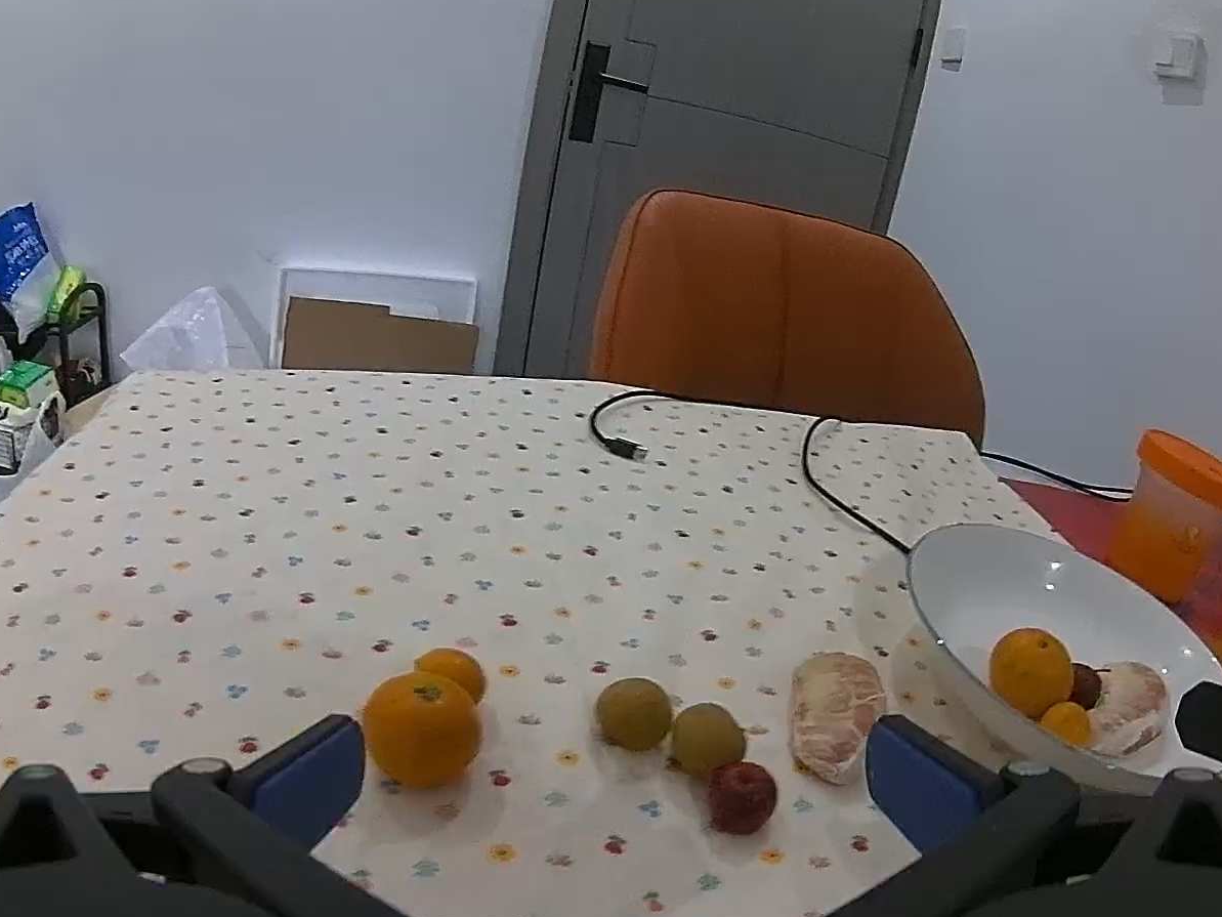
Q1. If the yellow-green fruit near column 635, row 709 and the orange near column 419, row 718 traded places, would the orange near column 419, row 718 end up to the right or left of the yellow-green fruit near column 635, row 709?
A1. Right.

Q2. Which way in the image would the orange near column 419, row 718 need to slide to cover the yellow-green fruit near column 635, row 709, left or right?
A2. Right.

